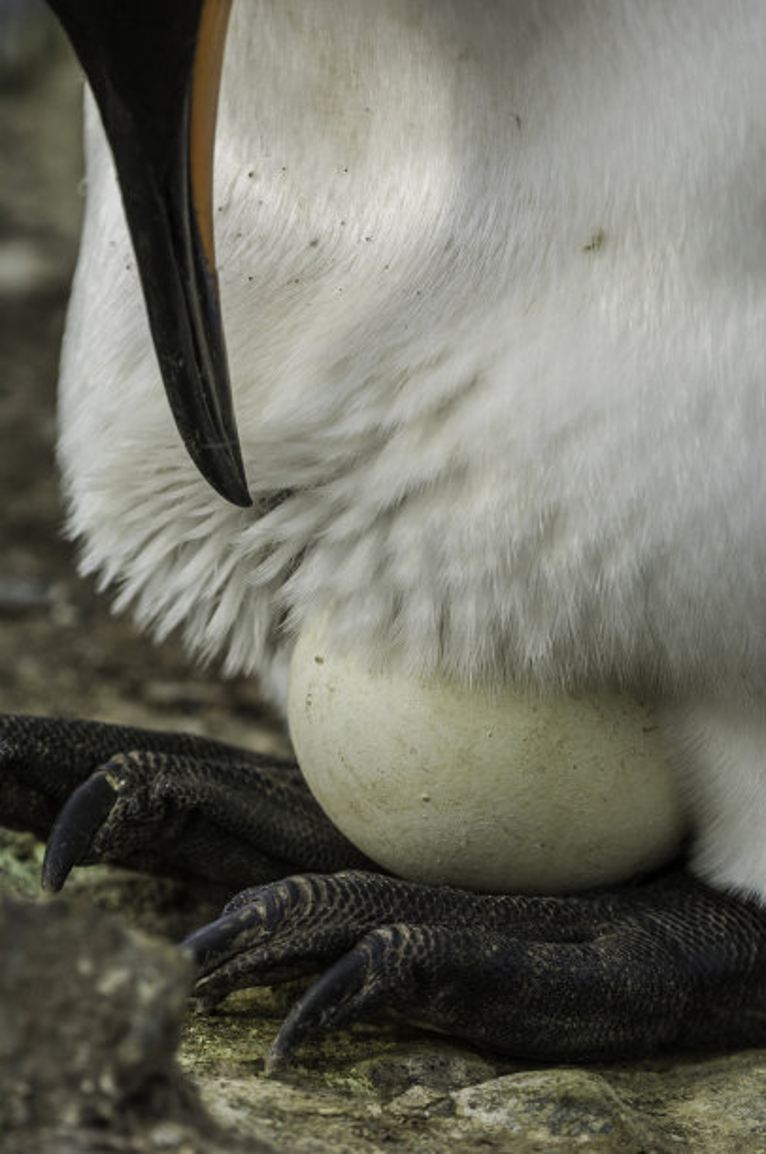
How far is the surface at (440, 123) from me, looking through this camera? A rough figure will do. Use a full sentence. Looking through the camera, the surface at (440, 123) is about 580 millimeters away.
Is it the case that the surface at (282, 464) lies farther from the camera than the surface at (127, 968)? yes
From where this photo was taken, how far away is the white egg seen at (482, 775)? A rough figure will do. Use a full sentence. Relative to the camera, the white egg seen at (482, 775) sits at a depth of 583 millimeters.
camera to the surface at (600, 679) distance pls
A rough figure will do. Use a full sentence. Relative to the camera, the surface at (600, 679) sits at a depth of 579 millimeters.
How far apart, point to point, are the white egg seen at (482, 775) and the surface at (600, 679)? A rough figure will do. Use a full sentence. distance from the white egg seen at (482, 775) to the surface at (600, 679) is roughly 33 millimeters
